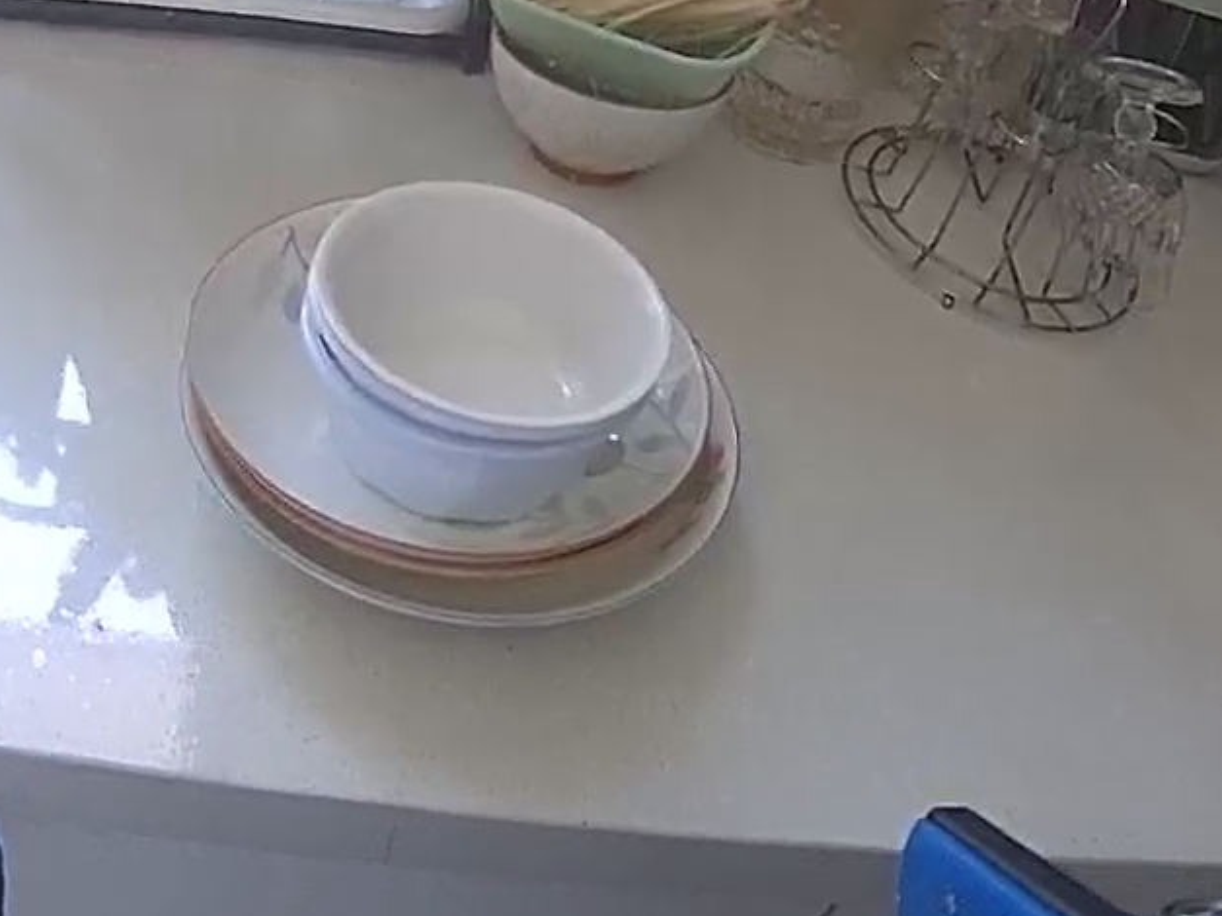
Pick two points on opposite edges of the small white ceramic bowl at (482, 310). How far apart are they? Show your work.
Physical size ≈ 12.2 cm
Edge pixels: (308, 275), (670, 348)
Size in the image = √((670 − 308)² + (348 − 275)²) = 369 px
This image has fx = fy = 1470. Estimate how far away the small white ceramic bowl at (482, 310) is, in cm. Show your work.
Depth = focal length × physical size ÷ size in the image = 1470 × 12.2 ÷ 369 = 48.6 cm
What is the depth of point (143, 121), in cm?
66.4
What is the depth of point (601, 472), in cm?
47.9
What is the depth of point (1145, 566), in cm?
57.7
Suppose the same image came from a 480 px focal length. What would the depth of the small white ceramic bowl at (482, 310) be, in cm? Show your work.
Depth = focal length × physical size ÷ size in the image = 480 × 12.2 ÷ 369 = 15.9 cm
